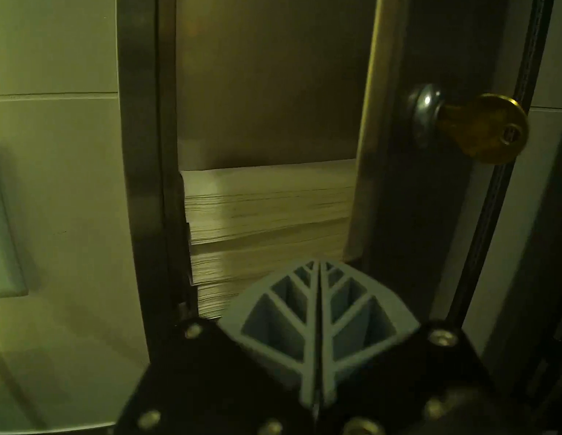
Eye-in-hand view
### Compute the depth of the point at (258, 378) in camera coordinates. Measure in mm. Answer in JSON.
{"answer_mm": 73}

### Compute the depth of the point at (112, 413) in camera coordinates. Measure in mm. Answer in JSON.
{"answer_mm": 364}

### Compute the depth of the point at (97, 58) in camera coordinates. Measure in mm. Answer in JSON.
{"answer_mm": 213}

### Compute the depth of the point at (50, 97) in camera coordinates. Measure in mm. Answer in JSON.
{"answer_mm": 215}

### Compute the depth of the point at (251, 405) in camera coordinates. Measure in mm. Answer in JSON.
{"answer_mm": 67}

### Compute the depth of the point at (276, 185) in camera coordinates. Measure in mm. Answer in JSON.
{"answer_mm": 335}

